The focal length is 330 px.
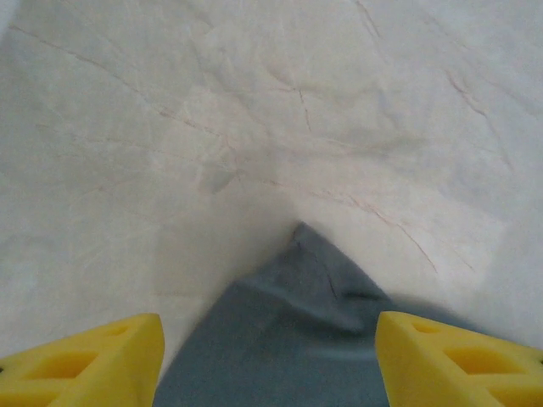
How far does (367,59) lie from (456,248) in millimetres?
87

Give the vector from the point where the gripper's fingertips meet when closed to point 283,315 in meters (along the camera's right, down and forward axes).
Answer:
(0.006, 0.010, 0.043)

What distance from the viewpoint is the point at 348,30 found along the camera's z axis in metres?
0.13

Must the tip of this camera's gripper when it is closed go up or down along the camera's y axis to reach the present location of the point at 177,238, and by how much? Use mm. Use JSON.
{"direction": "up", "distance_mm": 22}

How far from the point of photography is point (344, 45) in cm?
13.1

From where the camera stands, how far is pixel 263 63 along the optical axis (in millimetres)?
129

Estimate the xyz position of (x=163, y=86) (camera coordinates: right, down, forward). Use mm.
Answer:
(-39, -45, 126)

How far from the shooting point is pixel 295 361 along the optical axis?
0.459ft

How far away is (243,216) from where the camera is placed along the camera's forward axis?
0.13 metres

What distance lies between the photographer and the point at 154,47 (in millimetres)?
125

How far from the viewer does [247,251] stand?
13.4cm

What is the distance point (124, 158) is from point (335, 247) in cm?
9.1

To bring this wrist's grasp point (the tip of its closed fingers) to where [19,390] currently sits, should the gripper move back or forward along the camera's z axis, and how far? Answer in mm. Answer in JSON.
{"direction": "back", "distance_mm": 35}

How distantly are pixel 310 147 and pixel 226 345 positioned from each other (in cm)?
8.8

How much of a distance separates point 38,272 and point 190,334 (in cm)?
6.4

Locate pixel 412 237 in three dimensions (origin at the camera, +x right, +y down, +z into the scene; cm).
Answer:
(6.2, 1.4, 14.0)

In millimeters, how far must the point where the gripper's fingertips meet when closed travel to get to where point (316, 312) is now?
48

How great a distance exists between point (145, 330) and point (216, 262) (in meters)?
0.05

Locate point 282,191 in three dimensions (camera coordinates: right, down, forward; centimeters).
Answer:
(0.7, -0.5, 13.4)

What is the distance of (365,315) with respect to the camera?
13.8 centimetres

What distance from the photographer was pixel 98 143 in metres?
0.13

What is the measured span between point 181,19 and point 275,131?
54 mm
